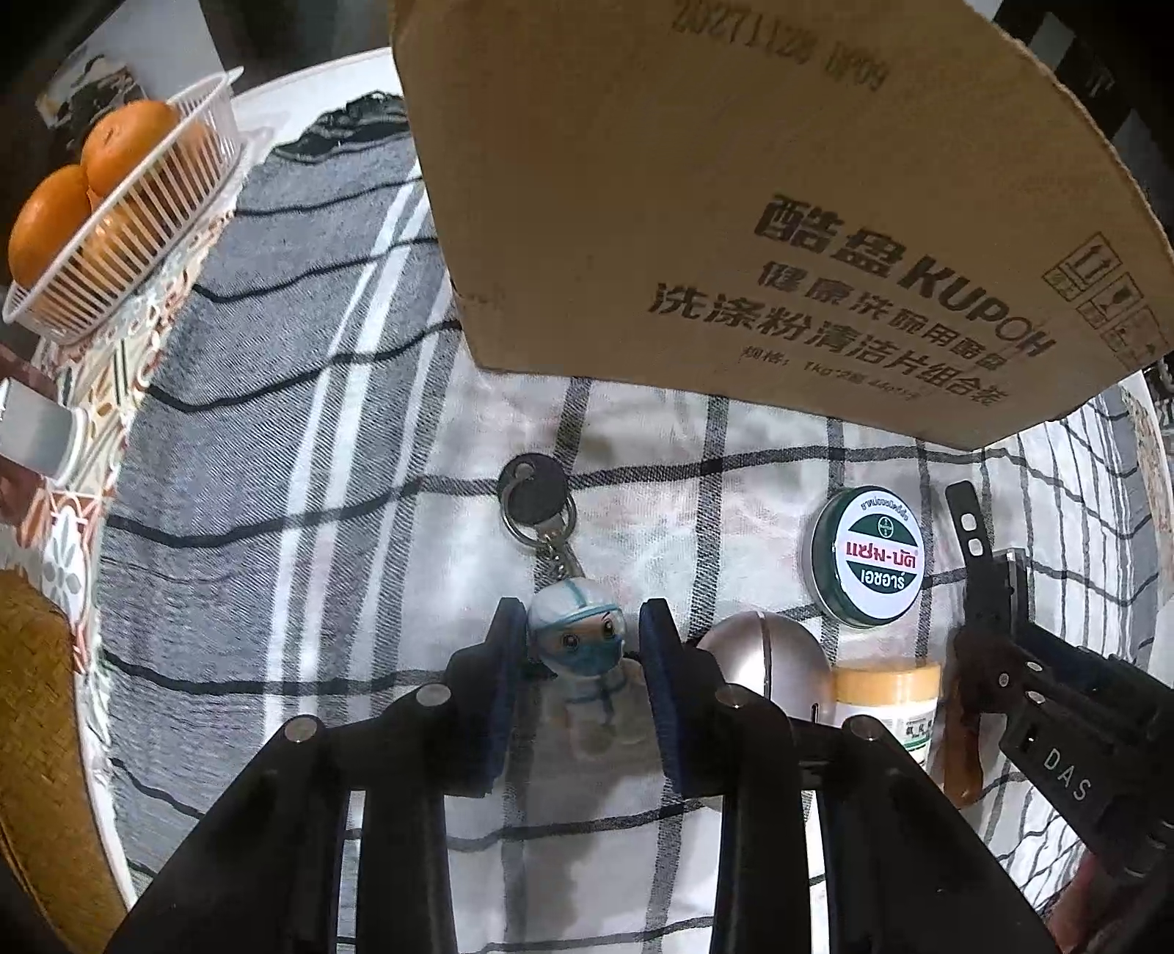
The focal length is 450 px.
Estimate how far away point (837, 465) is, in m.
0.152
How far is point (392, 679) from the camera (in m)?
0.122
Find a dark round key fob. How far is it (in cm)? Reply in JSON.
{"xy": [540, 498], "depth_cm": 13.7}
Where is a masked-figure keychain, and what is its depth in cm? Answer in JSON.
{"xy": [577, 621], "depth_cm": 10.6}
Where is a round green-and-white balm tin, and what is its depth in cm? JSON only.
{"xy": [866, 551], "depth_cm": 12.6}
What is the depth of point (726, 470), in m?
0.149
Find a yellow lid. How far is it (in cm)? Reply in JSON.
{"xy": [870, 680], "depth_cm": 10.4}
